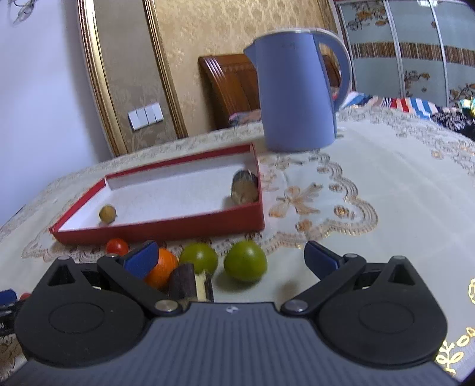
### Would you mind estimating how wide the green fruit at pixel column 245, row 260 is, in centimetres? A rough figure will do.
3 cm

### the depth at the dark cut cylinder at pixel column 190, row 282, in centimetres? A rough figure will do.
15 cm

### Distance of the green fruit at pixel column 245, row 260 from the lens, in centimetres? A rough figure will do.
16 cm

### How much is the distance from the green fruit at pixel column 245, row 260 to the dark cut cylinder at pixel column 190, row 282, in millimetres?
45 mm

